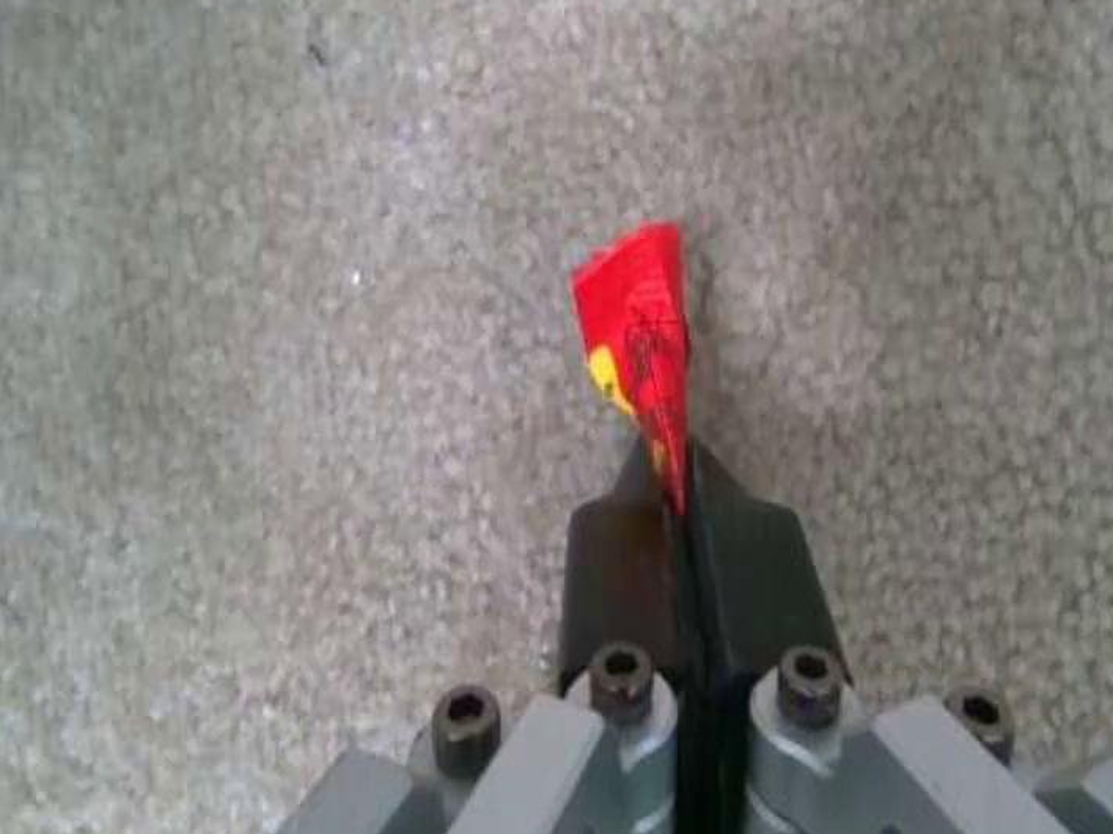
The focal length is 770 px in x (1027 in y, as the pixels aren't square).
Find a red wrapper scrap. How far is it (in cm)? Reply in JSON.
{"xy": [642, 346], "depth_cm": 11.9}
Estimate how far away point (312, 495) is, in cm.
13.7
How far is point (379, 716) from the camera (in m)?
0.137
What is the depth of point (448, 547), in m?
0.134
